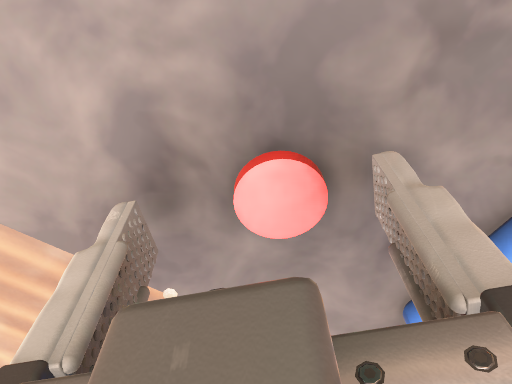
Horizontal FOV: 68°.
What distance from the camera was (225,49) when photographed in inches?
5.62

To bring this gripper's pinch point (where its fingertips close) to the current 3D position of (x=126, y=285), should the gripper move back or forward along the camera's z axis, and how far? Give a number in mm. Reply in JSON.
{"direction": "back", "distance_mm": 27}

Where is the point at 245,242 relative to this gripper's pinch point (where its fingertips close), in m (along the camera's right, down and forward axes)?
(-0.006, 0.020, 0.033)

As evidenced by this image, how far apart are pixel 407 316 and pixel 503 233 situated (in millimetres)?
65

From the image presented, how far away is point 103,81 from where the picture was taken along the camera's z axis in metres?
0.15

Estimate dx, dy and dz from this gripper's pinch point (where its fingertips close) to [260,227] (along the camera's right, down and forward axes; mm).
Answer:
(1, 10, 15)

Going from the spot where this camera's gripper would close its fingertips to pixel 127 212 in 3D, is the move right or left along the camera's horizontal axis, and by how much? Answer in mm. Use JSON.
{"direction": "left", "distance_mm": 50}

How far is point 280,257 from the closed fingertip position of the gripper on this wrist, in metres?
0.05

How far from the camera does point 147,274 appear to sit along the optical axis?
0.15 m

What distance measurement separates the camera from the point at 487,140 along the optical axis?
6.45 inches

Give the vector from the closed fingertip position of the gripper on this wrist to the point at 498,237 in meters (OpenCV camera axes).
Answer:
(0.116, 0.016, 0.025)

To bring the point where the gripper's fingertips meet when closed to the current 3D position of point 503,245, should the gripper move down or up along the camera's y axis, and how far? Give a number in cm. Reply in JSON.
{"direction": "down", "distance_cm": 1.9}

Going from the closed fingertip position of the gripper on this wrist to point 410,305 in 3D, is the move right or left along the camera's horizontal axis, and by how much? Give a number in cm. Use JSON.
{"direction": "right", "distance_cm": 8.4}

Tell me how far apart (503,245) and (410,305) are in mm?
57

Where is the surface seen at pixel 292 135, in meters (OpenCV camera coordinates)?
(0.015, -0.024, 0.161)

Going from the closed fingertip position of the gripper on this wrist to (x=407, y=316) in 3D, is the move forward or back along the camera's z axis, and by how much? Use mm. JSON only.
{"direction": "forward", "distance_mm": 50}

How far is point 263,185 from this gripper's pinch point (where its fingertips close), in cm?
1.0

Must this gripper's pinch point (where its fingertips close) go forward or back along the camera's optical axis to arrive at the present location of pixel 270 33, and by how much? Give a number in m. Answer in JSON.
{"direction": "back", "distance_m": 0.018}

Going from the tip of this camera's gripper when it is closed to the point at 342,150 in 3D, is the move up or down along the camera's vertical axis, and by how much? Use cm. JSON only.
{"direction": "up", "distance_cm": 2.4}
